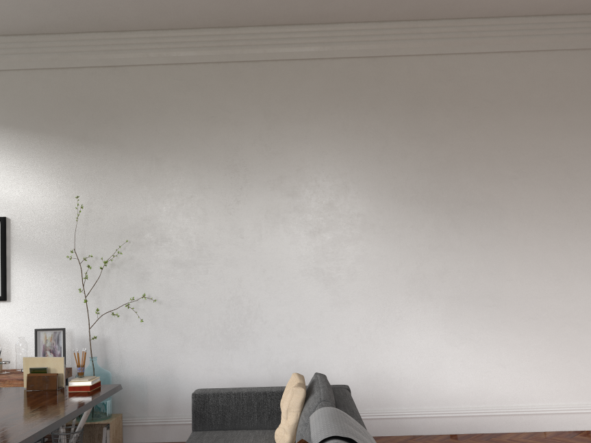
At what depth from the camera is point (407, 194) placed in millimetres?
5899

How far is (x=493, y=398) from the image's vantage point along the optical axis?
570 cm

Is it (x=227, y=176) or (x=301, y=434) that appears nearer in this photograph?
(x=301, y=434)

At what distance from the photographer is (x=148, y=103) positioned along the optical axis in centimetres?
600

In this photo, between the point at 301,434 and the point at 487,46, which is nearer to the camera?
the point at 301,434

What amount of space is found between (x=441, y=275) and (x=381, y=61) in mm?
2160

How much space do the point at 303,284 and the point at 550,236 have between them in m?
2.41

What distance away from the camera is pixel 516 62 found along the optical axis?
6018 millimetres

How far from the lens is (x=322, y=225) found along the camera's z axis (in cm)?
587

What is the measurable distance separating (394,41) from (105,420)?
448 cm

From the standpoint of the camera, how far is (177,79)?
19.8 ft

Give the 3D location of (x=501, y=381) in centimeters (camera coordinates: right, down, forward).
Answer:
(196, 152, 572)

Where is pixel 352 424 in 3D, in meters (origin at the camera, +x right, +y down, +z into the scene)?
(0.29, 1.02, 3.02)

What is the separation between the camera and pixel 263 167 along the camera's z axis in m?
5.93

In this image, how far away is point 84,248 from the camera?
19.2 feet

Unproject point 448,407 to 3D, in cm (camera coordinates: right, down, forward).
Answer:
(146, 177, 569)

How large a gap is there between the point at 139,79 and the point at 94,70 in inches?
18.1

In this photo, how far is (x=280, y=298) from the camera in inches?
229

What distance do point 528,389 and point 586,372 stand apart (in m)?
0.57

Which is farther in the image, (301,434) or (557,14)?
(557,14)

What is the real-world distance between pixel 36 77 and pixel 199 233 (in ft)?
7.33
